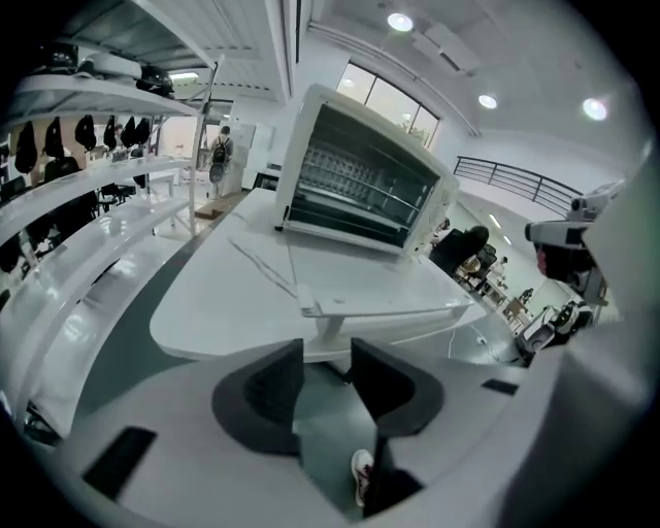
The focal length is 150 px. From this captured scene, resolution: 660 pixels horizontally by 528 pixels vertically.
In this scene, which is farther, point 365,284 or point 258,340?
point 365,284

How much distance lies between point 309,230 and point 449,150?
6688mm

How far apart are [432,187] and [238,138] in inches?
167.05

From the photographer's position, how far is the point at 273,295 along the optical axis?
0.170 m

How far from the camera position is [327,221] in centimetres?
33.9

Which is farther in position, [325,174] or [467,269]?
[467,269]

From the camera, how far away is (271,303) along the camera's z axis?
0.160m

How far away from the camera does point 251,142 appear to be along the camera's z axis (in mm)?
2848

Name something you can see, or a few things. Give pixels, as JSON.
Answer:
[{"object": "door", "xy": [384, 298]}]

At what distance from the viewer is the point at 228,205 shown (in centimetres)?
249.6

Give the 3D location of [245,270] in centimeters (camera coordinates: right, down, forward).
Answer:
(-10.6, 1.0, 18.6)

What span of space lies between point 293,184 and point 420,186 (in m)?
0.332

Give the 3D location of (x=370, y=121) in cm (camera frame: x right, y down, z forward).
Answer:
(7.4, -24.7, 20.8)

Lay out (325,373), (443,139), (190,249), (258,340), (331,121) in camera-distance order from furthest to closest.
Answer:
1. (443,139)
2. (190,249)
3. (325,373)
4. (331,121)
5. (258,340)

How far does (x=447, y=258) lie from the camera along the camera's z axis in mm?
1595

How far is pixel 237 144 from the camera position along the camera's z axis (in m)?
2.748

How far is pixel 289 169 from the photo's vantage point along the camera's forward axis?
0.761 ft

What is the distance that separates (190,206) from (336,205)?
159.8 centimetres
